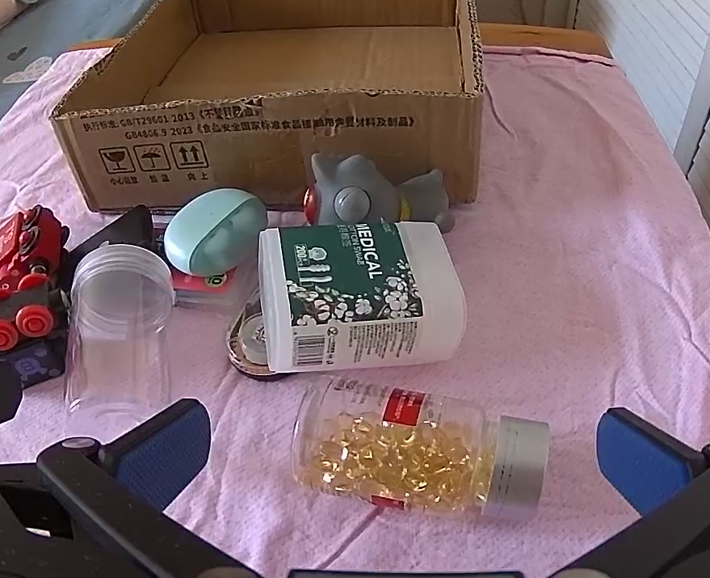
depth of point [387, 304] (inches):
10
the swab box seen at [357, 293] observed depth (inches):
10
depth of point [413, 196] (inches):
12
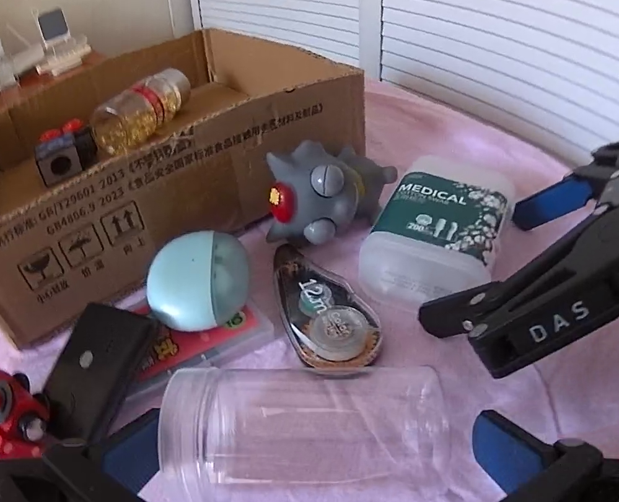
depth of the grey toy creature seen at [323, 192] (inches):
9
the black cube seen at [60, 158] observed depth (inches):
12
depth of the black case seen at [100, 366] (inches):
7
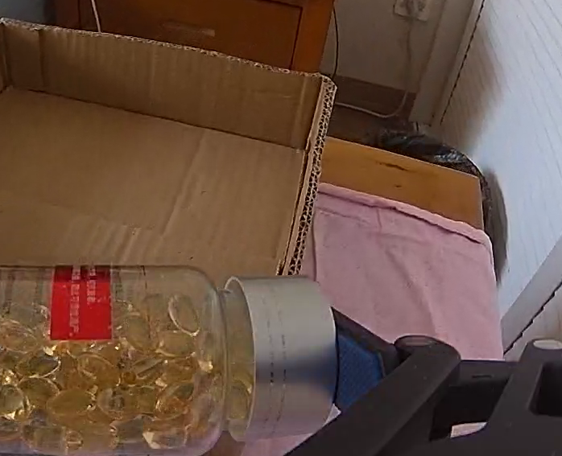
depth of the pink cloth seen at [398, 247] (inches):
16
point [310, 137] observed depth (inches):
16
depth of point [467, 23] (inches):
49
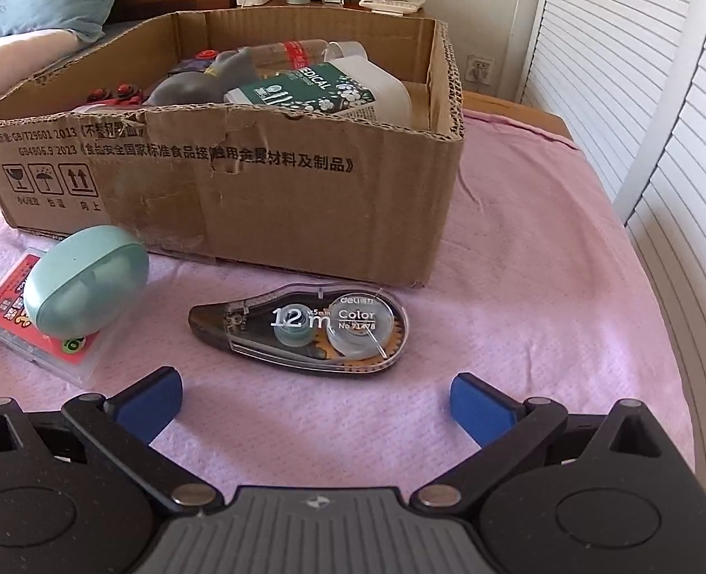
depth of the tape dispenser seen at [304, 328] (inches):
6
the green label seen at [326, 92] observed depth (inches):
7
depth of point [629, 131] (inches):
21
